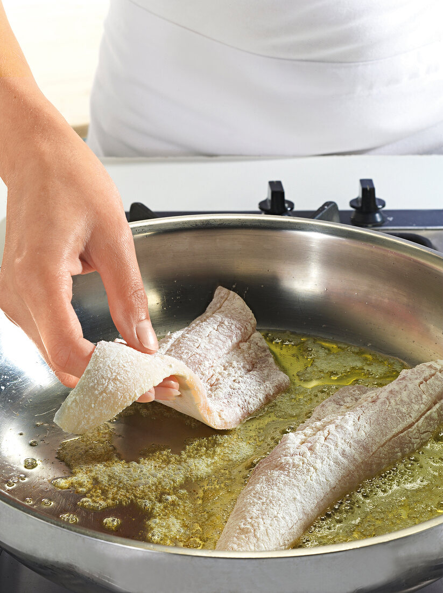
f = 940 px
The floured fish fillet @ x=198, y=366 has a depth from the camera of 25 inches.
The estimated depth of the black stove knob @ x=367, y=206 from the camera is 32 inches.
